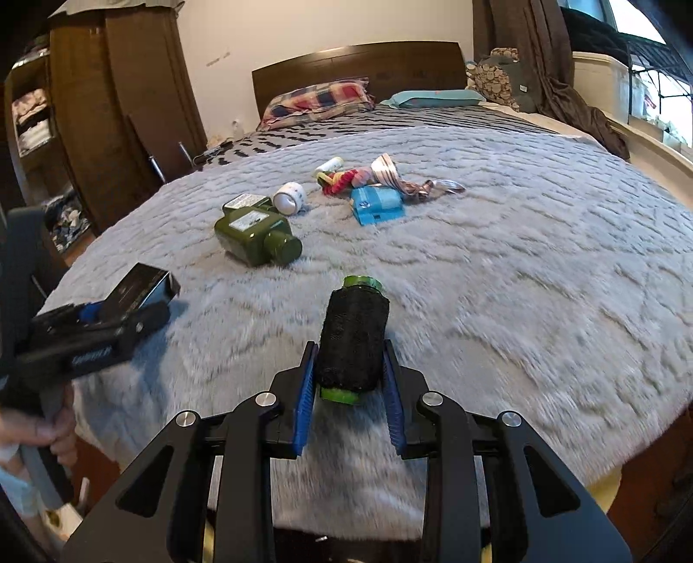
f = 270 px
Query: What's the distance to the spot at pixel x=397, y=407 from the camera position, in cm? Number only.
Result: 7.5
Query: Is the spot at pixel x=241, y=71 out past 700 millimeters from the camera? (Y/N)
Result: Y.
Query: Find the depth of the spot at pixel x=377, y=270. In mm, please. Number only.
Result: 176
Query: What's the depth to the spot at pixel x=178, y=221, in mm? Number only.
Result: 372
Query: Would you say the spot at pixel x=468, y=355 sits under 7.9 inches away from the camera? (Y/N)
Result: Y.
